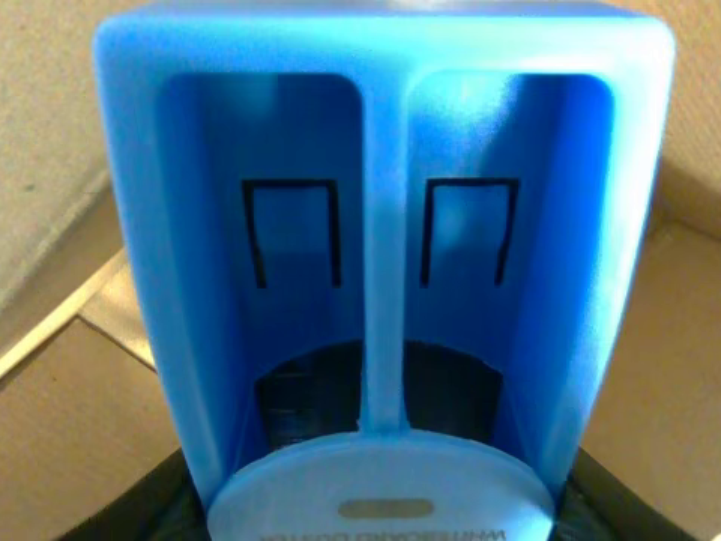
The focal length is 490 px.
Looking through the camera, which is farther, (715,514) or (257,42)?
(715,514)

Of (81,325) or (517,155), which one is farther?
(81,325)

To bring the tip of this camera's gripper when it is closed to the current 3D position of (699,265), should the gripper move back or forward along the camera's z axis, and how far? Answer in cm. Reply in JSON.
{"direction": "forward", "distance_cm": 5.1}

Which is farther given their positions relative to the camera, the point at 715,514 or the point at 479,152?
the point at 715,514

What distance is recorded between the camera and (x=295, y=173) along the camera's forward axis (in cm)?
6.1

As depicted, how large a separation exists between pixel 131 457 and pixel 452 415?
4.95 inches

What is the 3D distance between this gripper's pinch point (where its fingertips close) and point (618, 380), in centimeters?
8.7

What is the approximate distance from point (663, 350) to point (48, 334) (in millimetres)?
192

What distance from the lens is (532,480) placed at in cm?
6.6

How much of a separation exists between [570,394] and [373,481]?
0.090ft

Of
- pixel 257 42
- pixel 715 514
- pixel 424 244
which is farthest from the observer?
pixel 715 514

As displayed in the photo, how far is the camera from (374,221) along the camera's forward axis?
51 millimetres

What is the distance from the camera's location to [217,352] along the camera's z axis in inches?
2.45

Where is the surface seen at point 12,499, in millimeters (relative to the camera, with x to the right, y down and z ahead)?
(-87, 57, 123)

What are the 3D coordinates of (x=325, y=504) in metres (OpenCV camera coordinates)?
(-0.005, 0.031, 0.065)

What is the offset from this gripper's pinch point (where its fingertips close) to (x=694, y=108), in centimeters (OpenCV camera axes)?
(7.3, -7.1, 1.2)

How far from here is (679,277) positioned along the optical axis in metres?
0.149

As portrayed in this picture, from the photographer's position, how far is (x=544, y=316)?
0.065 metres

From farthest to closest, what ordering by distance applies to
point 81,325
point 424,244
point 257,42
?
point 81,325, point 424,244, point 257,42

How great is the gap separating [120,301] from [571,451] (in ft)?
0.537

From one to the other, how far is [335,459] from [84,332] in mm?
153

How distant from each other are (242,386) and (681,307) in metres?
0.133

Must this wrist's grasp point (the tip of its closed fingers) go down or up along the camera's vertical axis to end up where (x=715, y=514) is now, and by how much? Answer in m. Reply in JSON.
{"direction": "down", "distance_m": 0.018}

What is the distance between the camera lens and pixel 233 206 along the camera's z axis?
2.46 inches

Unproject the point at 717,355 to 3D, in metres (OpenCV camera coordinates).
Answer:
(0.093, 0.022, 0.122)

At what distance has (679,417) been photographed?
119 mm

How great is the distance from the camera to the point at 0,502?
121mm
